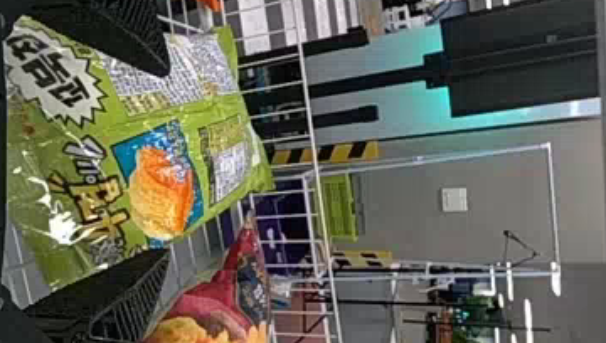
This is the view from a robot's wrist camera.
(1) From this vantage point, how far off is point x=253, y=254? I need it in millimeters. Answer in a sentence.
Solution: Point x=253, y=254 sits 327 millimeters from the camera.
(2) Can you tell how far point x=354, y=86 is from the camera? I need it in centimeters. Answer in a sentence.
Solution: The z-distance from the camera to point x=354, y=86 is 124.4 centimeters.
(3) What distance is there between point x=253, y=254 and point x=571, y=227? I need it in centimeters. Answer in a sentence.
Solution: The distance of point x=253, y=254 from point x=571, y=227 is about 196.4 centimeters.
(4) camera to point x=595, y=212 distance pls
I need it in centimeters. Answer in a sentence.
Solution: The z-distance from the camera to point x=595, y=212 is 169.2 centimeters.
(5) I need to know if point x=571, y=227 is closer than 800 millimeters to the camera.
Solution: no
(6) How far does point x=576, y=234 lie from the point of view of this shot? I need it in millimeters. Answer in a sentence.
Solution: Point x=576, y=234 has a depth from the camera of 1733 millimeters.
